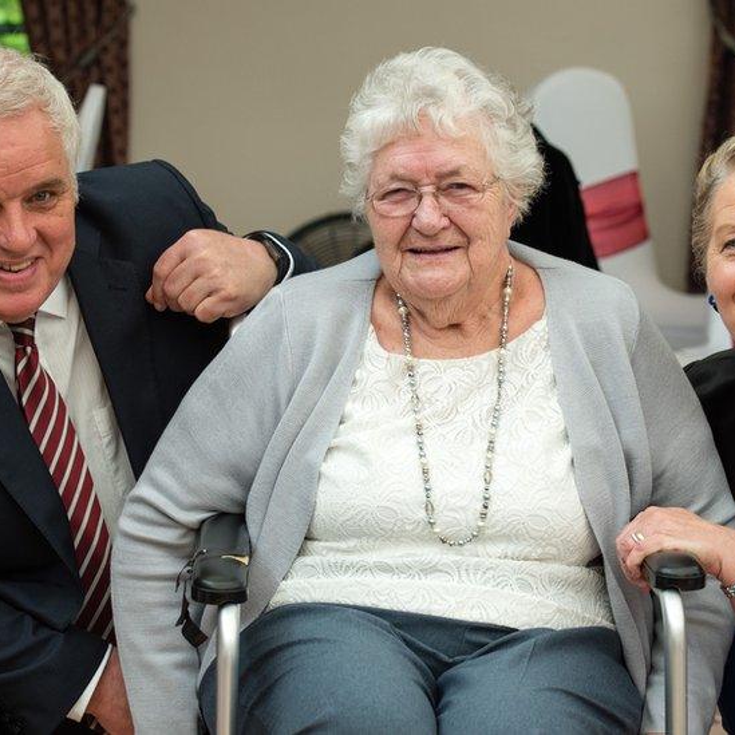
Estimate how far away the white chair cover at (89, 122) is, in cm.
465.6
